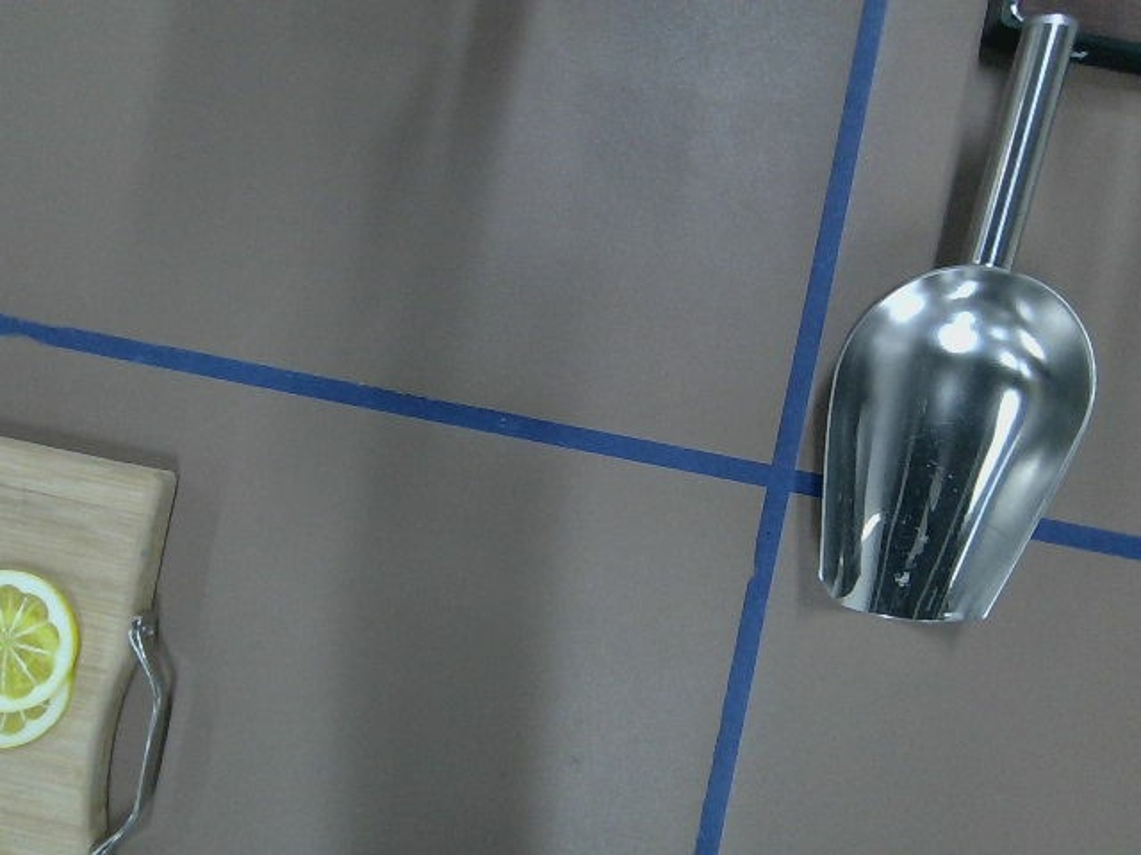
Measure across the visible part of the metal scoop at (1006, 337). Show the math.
Physical size ≈ 8.1 cm
Edge pixels: (901, 285), (1096, 382)
Size in pixels = sqrt((1096 - 901)^2 + (382 - 285)^2) = 218 px
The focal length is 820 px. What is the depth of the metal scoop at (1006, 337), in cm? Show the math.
Distance = focal length * physical size / size in pixels = 820 * 8.1 / 218 = 30.5 cm
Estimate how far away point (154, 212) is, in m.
0.369
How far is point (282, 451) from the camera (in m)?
0.365
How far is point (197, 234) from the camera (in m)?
0.368
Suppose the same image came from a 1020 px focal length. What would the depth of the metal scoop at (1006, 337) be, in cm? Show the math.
Distance = focal length * physical size / size in pixels = 1020 * 8.1 / 218 = 37.9 cm
